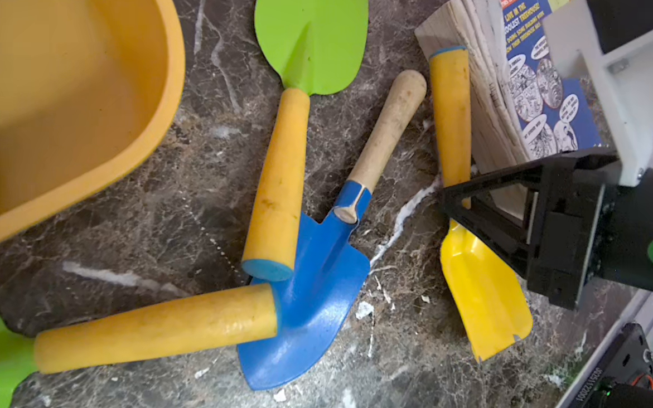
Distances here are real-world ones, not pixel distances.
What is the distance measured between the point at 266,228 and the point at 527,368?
10.49 inches

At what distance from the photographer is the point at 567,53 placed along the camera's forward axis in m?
0.196

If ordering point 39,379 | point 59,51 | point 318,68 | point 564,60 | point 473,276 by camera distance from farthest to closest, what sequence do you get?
1. point 473,276
2. point 318,68
3. point 564,60
4. point 59,51
5. point 39,379

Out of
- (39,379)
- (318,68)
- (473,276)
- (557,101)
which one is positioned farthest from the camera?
(557,101)

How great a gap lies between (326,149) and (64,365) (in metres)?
0.172

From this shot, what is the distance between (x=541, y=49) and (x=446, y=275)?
19.1 centimetres

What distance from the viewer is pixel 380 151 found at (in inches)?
9.37

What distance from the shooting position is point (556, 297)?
191 millimetres

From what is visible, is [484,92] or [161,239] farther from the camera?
[484,92]

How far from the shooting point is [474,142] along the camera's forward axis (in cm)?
30.0

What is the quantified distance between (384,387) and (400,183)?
0.131 meters

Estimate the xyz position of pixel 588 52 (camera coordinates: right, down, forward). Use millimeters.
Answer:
(125, -67, 190)

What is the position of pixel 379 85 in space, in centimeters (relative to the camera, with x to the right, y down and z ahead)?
(3.6, -7.5, 27.0)

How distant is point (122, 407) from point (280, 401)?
8.1cm

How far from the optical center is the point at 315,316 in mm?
210

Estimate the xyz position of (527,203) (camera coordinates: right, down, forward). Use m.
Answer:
(0.114, 0.001, 0.216)

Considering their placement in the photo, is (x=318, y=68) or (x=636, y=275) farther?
(x=318, y=68)

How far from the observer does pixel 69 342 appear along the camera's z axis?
15.0 centimetres

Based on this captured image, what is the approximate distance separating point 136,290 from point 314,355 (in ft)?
0.328

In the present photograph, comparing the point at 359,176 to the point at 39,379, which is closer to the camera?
the point at 39,379

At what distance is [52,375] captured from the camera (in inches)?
6.21

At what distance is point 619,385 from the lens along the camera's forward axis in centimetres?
33.2

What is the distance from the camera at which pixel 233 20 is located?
0.224 metres
